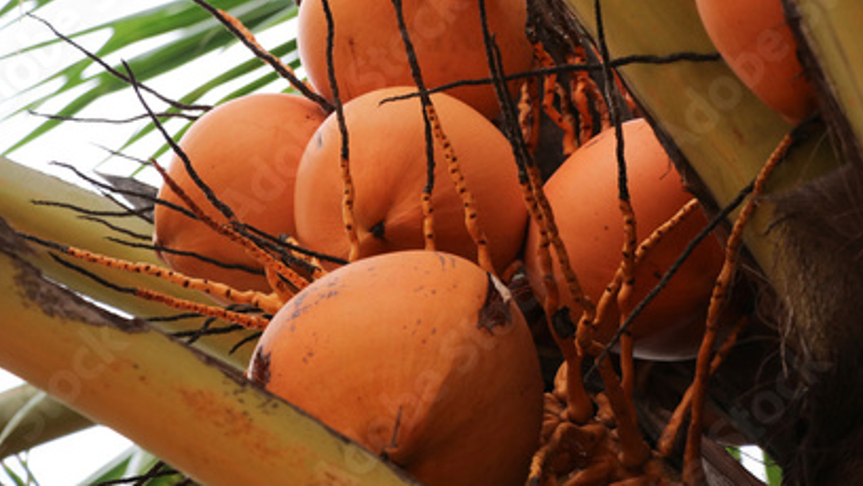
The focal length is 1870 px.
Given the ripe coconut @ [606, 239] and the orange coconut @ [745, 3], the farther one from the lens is the ripe coconut.
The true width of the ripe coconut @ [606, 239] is 15.3 cm.
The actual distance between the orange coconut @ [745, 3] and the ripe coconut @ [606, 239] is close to 28.6 cm.
